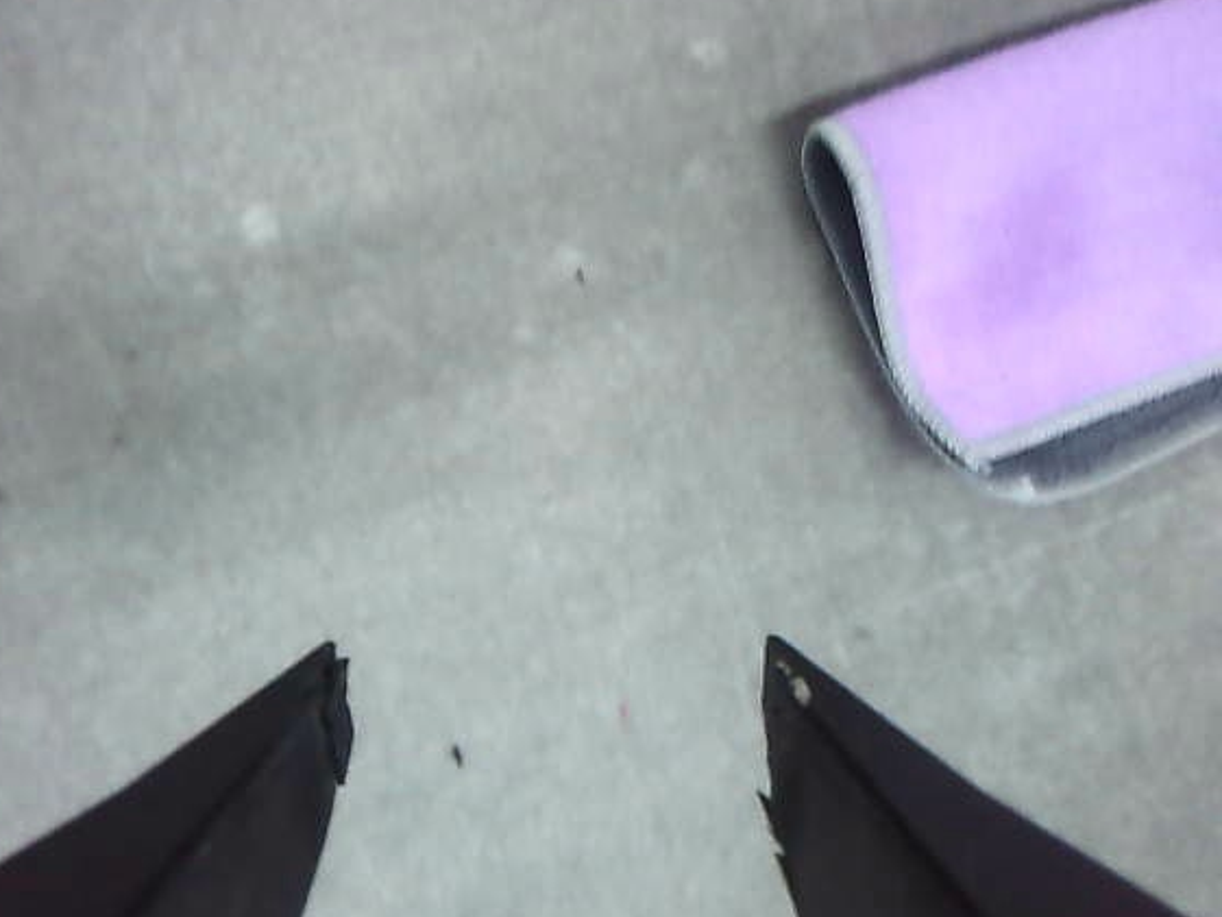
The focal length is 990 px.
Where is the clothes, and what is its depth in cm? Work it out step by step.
Position in the image: (1046, 245)
Edges: (1000, 48), (1145, 464)
Apparent size = √((1145 − 1000)² + (464 − 48)²) = 441 px
Physical size ≈ 12.2 cm
Depth = focal length × physical size ÷ apparent size = 990 × 12.2 ÷ 441 = 27.4 cm
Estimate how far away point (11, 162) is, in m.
0.23
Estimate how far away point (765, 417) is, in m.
0.27
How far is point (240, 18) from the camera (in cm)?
24.7
